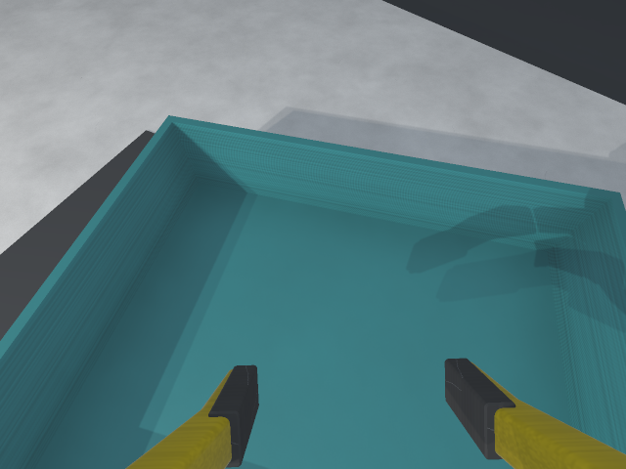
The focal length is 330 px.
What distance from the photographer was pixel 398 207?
0.236m

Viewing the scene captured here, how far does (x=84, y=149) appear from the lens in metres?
0.300

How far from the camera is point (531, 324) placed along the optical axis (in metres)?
0.208

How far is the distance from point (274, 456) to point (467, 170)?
0.623 ft

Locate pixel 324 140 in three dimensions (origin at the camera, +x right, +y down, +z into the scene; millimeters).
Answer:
(10, -86, 305)

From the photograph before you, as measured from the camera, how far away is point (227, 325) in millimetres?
209

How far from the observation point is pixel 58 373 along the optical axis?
0.172 meters

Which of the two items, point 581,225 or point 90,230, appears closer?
point 90,230

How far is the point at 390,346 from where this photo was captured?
7.94 inches

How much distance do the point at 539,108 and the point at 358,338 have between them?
29.6cm

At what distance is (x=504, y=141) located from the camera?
0.994 ft

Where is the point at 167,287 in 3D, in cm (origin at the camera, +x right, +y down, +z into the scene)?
(-9.7, 3.6, 22.3)

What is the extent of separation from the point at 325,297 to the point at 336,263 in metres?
0.027

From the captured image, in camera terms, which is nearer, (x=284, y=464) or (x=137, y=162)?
(x=284, y=464)

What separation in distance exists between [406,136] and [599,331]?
0.204 m

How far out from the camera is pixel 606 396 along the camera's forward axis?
0.160 m

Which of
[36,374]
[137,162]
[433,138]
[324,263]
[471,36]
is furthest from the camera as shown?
[471,36]
